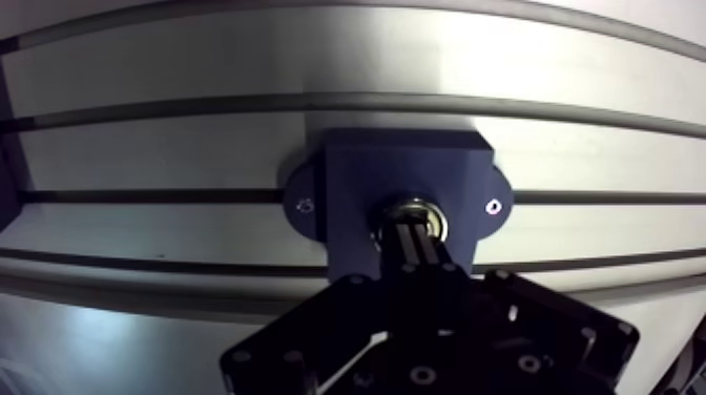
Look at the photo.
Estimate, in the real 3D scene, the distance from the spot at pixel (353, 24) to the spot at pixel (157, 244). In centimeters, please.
16.6
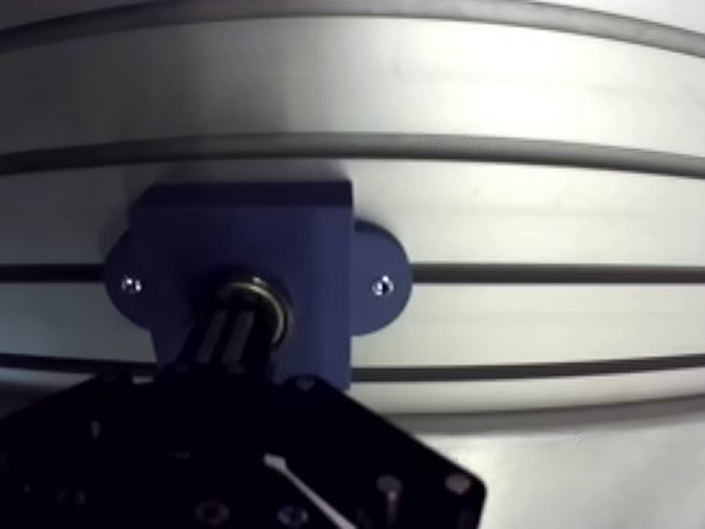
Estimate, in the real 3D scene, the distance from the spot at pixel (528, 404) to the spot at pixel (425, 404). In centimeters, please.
5.1
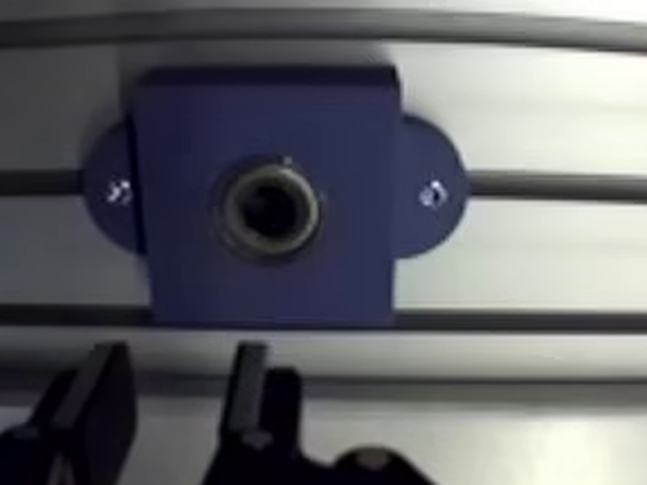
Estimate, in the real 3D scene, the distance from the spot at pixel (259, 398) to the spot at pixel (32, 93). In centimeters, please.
15.5
